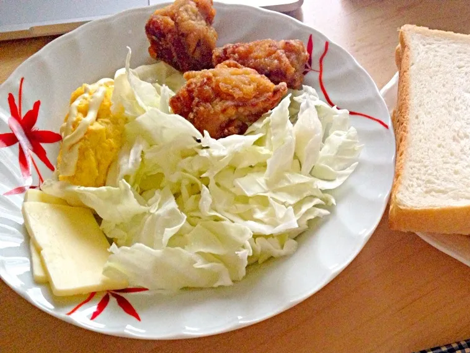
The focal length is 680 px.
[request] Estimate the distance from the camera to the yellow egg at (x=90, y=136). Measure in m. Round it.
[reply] 0.35
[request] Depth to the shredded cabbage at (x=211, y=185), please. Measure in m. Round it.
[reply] 0.36
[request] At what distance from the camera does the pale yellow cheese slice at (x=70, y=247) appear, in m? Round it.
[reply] 0.33
